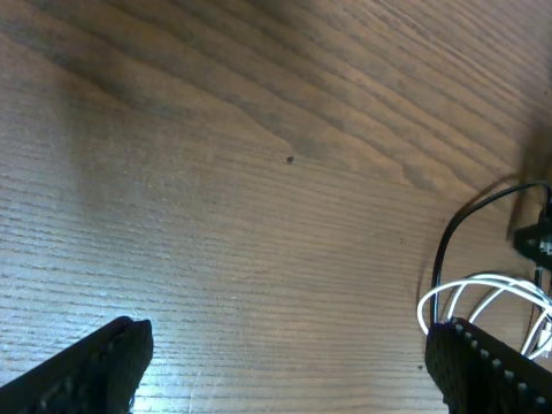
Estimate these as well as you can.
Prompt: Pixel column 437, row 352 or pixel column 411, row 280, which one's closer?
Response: pixel column 437, row 352

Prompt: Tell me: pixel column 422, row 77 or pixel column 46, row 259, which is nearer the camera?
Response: pixel column 46, row 259

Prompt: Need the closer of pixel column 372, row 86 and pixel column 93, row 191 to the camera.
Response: pixel column 93, row 191

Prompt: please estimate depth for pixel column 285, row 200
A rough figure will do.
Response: 20 centimetres

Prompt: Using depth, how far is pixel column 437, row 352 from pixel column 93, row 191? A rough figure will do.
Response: 15 centimetres

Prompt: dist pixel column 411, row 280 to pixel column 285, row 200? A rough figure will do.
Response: 11 centimetres

